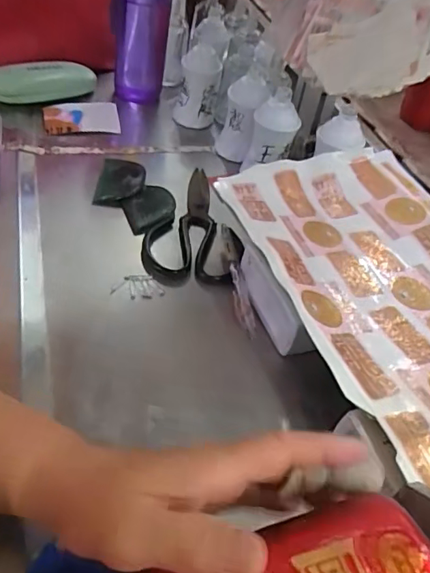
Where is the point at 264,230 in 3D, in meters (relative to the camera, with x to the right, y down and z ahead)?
(0.048, -0.054, 0.500)

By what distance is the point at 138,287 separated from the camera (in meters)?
0.496

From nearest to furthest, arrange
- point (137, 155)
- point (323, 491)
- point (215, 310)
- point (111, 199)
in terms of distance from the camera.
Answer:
point (323, 491)
point (215, 310)
point (111, 199)
point (137, 155)

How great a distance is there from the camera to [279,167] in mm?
559

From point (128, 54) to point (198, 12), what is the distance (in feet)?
0.508

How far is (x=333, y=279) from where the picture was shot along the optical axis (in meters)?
0.474

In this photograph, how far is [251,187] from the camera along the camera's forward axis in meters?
0.538

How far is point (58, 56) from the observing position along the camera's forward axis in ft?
2.298

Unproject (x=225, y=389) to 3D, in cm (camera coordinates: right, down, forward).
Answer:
(0.9, 9.3, 48.5)

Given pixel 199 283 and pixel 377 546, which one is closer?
pixel 377 546

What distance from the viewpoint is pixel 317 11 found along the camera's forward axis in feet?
1.614

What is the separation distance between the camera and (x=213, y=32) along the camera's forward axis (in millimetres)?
721

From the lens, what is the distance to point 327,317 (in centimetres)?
42.9

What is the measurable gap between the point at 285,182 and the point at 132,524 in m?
0.398

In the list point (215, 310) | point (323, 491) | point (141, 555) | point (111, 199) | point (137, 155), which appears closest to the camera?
point (141, 555)

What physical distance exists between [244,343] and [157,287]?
98mm

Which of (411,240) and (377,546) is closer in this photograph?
(377,546)

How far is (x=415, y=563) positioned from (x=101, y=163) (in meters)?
0.529

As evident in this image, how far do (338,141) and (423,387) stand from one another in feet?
0.980

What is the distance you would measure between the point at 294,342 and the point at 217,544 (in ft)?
0.871

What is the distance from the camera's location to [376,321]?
0.445m

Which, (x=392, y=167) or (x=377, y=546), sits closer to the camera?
(x=377, y=546)

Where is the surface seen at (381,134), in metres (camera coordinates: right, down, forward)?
(0.229, -0.209, 0.712)
